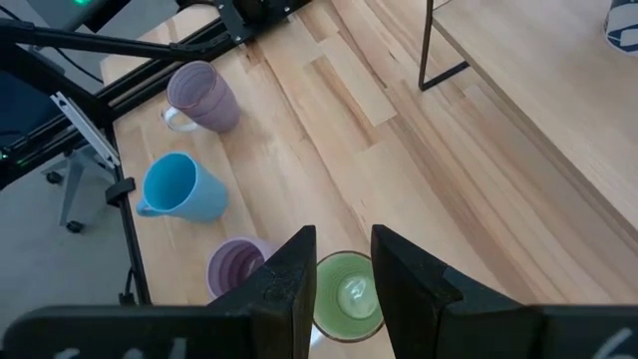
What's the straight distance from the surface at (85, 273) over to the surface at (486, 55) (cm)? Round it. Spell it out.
one hundred eighty-six centimetres
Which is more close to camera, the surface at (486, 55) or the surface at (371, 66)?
the surface at (486, 55)
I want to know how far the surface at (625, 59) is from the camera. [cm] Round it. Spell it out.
twenty-nine centimetres
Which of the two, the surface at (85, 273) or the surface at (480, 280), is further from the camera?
the surface at (85, 273)
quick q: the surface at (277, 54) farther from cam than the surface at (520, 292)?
yes
